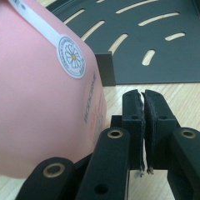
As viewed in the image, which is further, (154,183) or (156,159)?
(154,183)

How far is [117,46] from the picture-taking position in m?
0.200

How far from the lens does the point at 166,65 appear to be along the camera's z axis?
173mm

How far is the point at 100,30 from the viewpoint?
8.63 inches

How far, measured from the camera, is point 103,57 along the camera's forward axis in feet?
0.464

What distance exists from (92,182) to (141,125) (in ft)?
0.116

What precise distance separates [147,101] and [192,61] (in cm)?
11.0

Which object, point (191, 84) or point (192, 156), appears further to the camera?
point (191, 84)

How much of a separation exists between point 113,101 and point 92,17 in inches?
5.24

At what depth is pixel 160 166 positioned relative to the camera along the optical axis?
7.8cm

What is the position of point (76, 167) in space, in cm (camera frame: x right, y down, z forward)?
(-0.8, 2.3, 6.3)

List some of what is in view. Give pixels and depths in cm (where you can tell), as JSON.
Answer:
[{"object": "pink bottle", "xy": [17, 91]}, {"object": "shelf", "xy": [156, 46], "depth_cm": 19.1}]

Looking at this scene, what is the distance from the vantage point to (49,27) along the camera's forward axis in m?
0.070

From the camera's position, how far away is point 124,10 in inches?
9.30

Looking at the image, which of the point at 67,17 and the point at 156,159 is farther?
the point at 67,17

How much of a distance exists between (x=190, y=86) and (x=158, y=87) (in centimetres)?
3.0

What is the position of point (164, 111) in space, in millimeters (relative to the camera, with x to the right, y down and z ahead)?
(30, 5, 80)

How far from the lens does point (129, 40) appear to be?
0.663 feet
